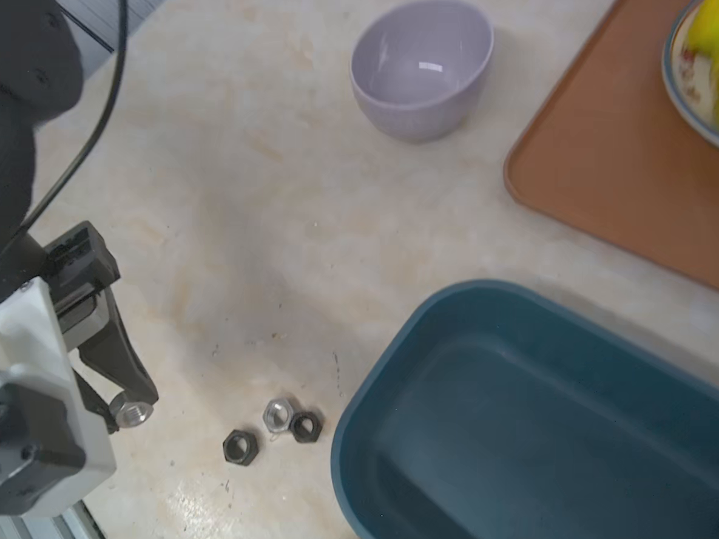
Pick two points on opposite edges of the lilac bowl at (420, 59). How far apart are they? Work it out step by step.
Real span ≈ 11.4 cm
Opposite edges: (353, 49), (483, 84)
Apparent span = sqrt((483 - 353)^2 + (84 - 49)^2) = 135 px
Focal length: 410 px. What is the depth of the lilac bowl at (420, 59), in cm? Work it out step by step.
Depth = focal length * real span / apparent span = 410 * 11.4 / 135 = 34.6 cm
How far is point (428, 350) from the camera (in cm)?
29.2
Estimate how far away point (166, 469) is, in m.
0.333
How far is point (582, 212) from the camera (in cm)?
30.6
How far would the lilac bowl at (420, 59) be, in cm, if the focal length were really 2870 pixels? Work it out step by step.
Depth = focal length * real span / apparent span = 2870 * 11.4 / 135 = 242.4 cm
